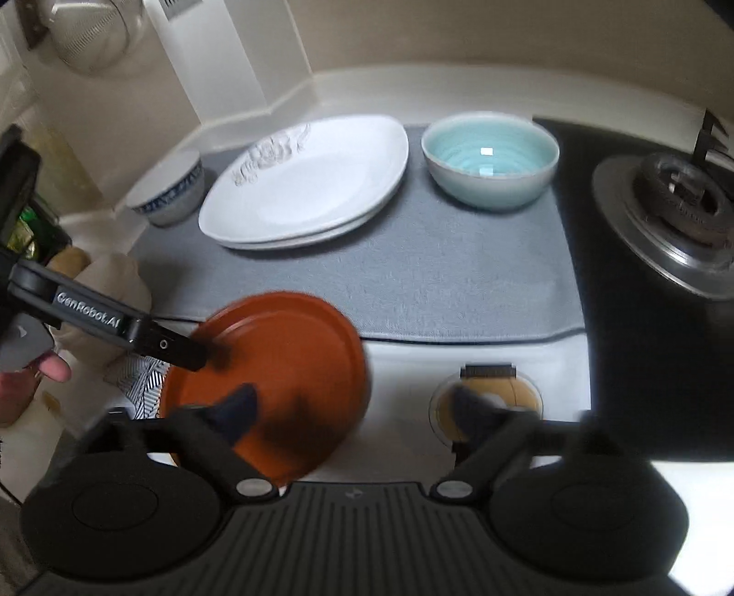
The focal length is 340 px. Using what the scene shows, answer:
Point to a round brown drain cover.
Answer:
(491, 399)

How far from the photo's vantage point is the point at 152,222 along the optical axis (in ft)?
1.23

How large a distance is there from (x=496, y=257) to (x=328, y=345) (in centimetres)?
13.9

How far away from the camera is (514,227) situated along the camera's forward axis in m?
0.25

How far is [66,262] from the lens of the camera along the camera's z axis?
0.44 m

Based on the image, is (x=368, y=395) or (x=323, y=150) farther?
(x=323, y=150)

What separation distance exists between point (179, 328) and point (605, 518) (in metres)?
0.31

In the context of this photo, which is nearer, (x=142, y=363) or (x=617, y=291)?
(x=617, y=291)

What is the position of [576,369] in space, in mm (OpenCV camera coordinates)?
(129, 37, 167)

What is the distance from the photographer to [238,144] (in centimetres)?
49.1

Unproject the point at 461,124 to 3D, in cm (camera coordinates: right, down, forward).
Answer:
(10.4, -18.0, 29.2)

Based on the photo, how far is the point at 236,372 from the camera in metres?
0.20

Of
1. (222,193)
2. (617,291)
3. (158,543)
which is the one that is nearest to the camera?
(158,543)

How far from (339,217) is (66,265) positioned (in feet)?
1.68

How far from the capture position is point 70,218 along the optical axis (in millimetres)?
445

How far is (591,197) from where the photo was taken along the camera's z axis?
254 mm

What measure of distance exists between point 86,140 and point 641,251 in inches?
24.91

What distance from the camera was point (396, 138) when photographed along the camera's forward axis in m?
0.31
